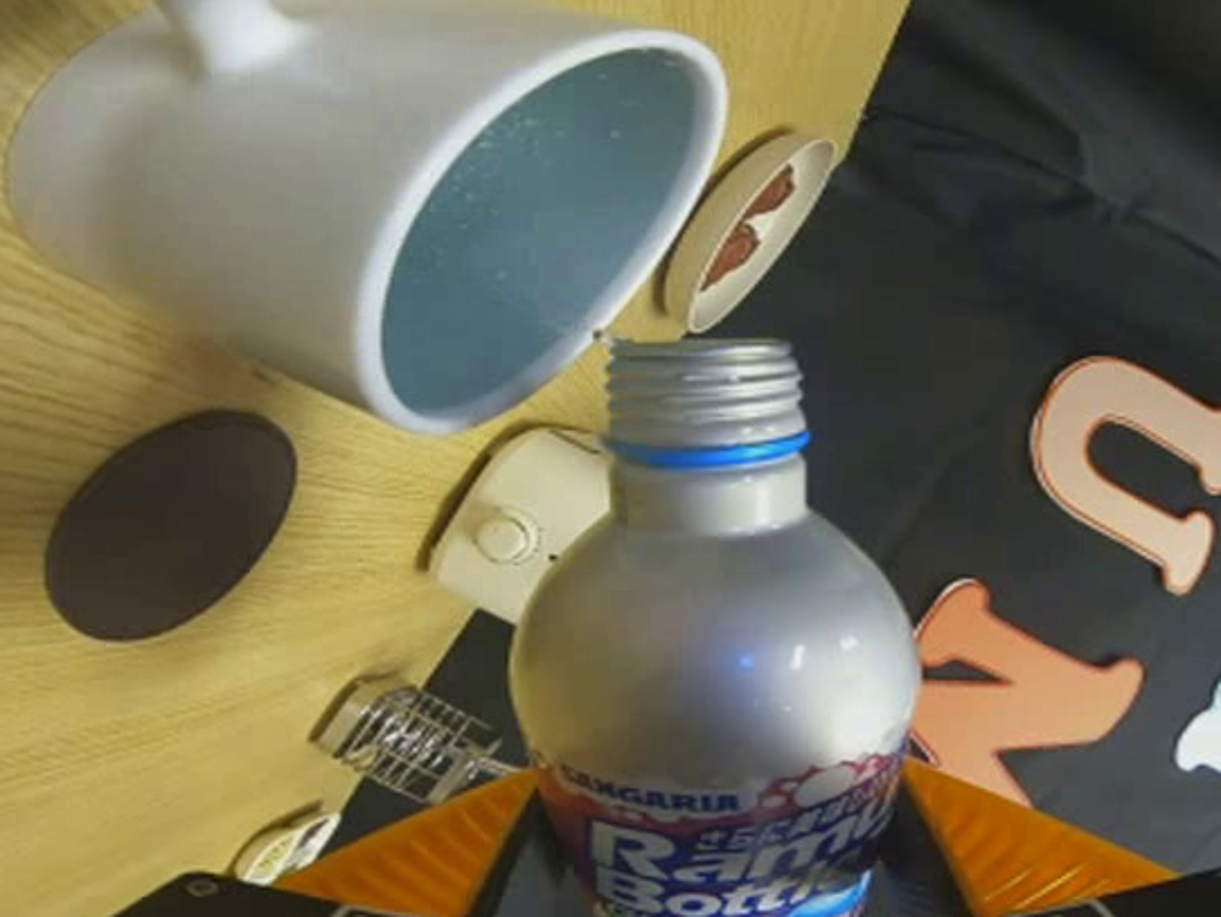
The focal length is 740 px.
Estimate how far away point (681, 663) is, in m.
0.096
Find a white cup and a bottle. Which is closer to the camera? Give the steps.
White cup: at (368, 170), depth ≈ 6.7 cm
Bottle: at (717, 670), depth ≈ 9.6 cm
Compare the depths: 6.7 < 9.6
Closer to the camera: white cup
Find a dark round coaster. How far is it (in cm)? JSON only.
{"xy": [167, 523], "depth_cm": 18.4}
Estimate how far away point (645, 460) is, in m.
0.100
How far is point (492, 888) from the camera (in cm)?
9.4
